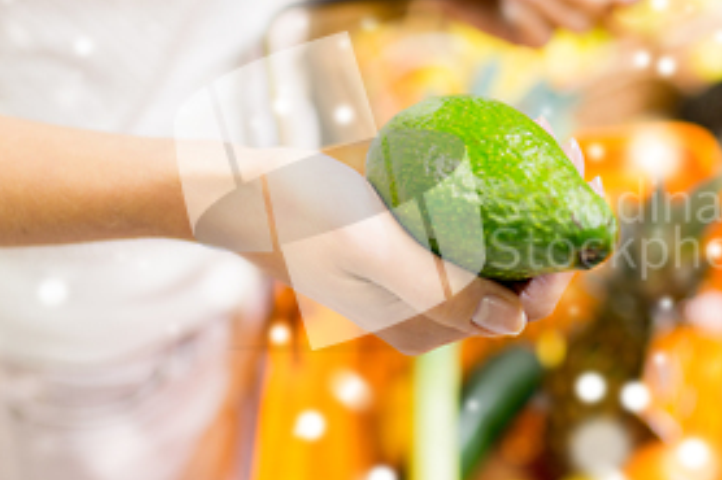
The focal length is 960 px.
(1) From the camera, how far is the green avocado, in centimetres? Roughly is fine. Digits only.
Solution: 40
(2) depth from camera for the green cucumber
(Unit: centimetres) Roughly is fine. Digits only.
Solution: 65
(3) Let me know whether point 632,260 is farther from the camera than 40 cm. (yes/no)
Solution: yes
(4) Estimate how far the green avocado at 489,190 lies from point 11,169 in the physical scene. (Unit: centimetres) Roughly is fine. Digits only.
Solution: 22
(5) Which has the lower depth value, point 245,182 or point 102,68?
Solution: point 245,182
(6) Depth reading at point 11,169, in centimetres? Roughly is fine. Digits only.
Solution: 44
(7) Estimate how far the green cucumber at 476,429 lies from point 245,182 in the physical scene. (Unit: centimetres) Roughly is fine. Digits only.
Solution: 29
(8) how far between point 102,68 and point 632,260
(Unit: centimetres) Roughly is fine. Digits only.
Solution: 37
